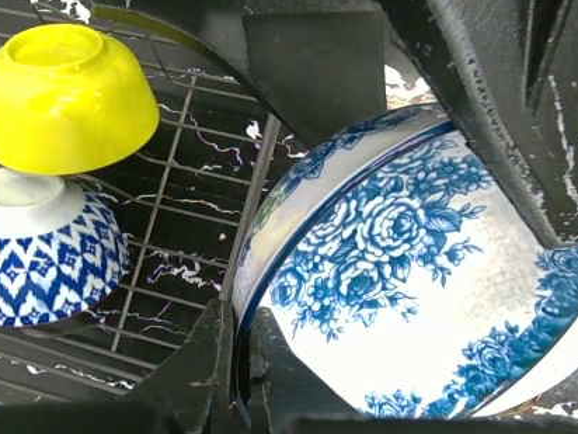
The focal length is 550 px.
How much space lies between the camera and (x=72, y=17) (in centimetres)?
44.4

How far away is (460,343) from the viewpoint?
18.6 centimetres

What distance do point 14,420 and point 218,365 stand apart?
66 mm

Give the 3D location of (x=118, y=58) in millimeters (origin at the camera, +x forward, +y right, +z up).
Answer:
(326, -102, 95)

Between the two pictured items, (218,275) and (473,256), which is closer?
(473,256)

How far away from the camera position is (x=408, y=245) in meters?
0.169

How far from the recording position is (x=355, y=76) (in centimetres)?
19.8

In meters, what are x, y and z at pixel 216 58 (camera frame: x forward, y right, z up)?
(0.183, -0.024, 0.052)

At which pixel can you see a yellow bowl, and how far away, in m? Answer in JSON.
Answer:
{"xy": [66, 97], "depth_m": 0.303}

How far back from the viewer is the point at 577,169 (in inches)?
4.64

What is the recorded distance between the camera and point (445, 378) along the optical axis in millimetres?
183

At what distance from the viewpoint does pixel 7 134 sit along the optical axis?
0.306 meters

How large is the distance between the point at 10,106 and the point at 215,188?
150 mm

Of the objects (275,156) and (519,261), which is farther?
(275,156)

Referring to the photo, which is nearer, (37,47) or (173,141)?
(37,47)

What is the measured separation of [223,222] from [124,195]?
8.0cm

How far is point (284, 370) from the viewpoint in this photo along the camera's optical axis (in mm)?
100

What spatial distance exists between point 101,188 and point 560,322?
12.87 inches

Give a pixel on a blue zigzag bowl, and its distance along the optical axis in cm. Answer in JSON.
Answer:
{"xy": [31, 259], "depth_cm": 28.7}
